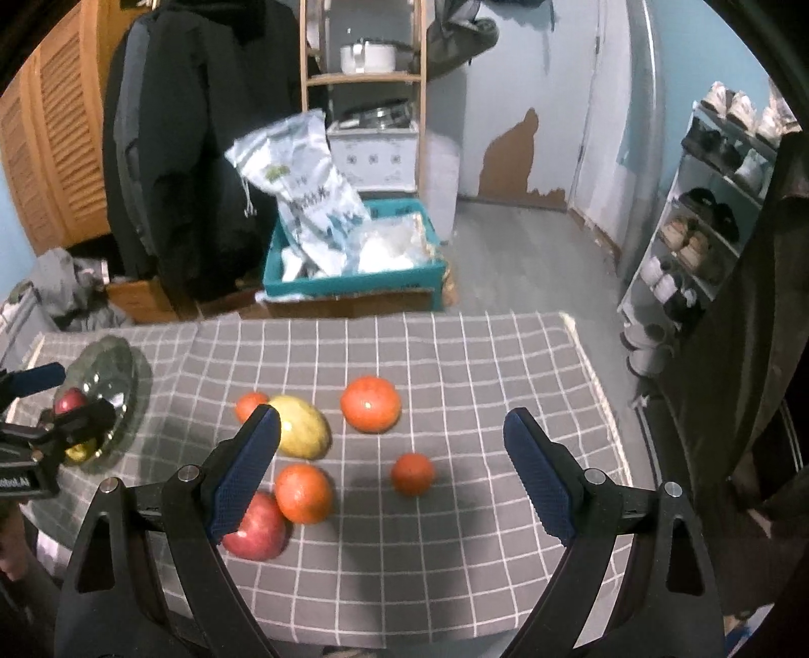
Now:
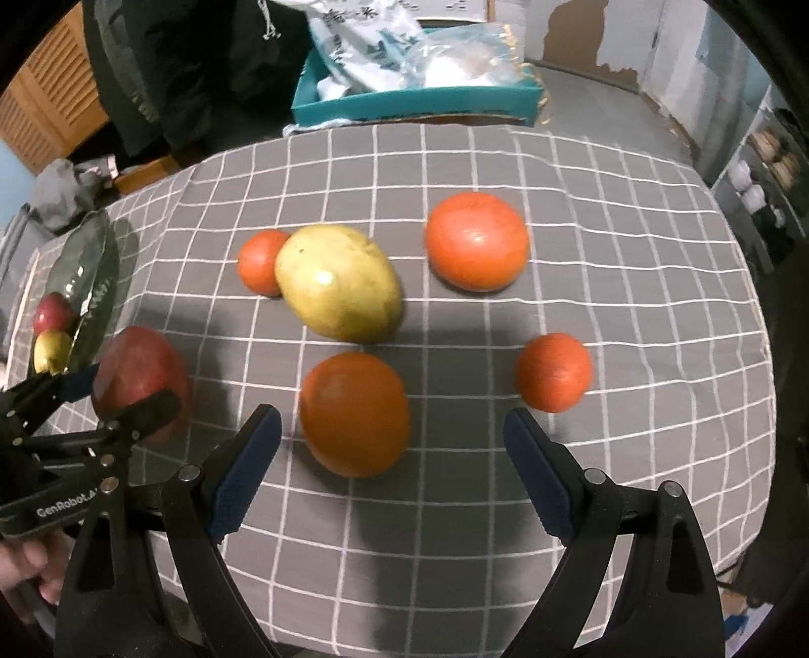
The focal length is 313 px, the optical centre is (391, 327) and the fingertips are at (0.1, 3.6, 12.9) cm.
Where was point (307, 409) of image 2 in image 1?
[276, 493]
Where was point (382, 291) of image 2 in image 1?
[317, 433]
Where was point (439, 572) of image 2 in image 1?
[352, 581]
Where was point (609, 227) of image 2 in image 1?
[469, 381]
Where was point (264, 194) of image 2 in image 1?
[247, 360]
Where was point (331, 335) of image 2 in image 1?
[290, 455]
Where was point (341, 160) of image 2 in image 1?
[296, 344]
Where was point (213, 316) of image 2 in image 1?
[217, 437]
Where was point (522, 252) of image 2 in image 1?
[392, 411]
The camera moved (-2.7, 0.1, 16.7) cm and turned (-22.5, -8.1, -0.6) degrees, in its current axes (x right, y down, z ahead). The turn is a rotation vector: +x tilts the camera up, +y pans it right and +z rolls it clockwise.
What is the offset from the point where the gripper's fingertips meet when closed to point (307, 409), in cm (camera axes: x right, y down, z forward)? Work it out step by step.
Match in image 1: (276, 493)
Lens distortion: too large to triangulate
Estimated depth ≈ 13.5 cm
Right of the camera ≈ -3.8 cm
Down from the camera ≈ 3.7 cm
From the fingertips = (right, down, depth) − fingertips = (-3.8, 3.7, 13.5) − (0.1, 3.6, 12.9) = (-3.9, 0.1, 0.6) cm
Between the fingers? maybe
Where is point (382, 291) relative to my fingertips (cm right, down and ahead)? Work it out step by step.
Match in image 1: (317, 433)
Lens distortion: too large to triangulate
Estimated depth ≈ 16.7 cm
Right of the camera = (x − centre x) × depth / focal length = (382 − 391) × 16.7 / 313 = -0.5 cm
Down from the camera = (y − centre y) × depth / focal length = (291 − 327) × 16.7 / 313 = -1.9 cm
From the fingertips = (right, down, depth) − fingertips = (-0.5, -1.9, 16.7) − (0.1, 3.6, 12.9) = (-0.6, -5.5, 3.8) cm
Between the fingers? no
